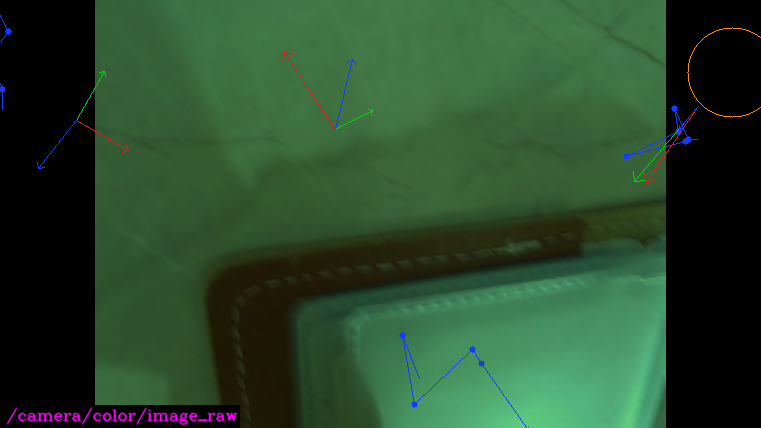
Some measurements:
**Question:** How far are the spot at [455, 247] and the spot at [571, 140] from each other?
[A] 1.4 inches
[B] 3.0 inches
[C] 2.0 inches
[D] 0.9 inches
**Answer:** D

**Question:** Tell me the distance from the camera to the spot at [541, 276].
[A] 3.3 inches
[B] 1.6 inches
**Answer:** A

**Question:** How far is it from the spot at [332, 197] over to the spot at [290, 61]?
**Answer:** 0.7 inches.

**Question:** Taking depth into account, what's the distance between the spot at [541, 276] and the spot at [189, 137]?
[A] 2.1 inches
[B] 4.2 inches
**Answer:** A

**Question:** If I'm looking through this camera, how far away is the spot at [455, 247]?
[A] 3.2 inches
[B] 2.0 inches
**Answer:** A

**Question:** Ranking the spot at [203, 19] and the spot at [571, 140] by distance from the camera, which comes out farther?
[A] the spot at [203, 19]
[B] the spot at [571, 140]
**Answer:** B

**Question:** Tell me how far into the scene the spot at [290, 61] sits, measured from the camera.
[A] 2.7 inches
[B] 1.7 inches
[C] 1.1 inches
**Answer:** A

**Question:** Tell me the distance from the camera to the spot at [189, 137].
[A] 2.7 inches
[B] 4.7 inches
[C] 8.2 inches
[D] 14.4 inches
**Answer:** A

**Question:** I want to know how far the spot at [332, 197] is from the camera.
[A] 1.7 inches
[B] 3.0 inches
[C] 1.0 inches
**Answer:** B

